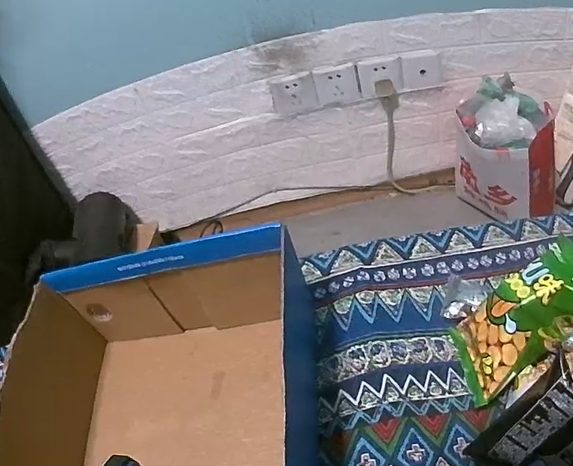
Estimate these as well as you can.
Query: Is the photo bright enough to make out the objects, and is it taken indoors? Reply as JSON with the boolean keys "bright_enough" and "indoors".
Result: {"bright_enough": true, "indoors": true}
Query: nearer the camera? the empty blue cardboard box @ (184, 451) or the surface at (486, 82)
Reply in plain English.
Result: For the empty blue cardboard box @ (184, 451) versus the surface at (486, 82), closer to the camera is the empty blue cardboard box @ (184, 451).
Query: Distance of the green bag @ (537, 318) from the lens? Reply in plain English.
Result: The camera sees the green bag @ (537, 318) at a depth of 289 mm.
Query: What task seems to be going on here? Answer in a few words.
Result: Probably packing snacks into a box
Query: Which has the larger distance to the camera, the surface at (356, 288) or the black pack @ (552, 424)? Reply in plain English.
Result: Of the surface at (356, 288) and the black pack @ (552, 424), the one sitting further away is the surface at (356, 288).
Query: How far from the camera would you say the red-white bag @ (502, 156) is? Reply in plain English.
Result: The camera is separated from the red-white bag @ (502, 156) by 753 mm.
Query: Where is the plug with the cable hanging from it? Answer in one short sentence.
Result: The plug is in one of the white sockets on the white brick-patterned wall.
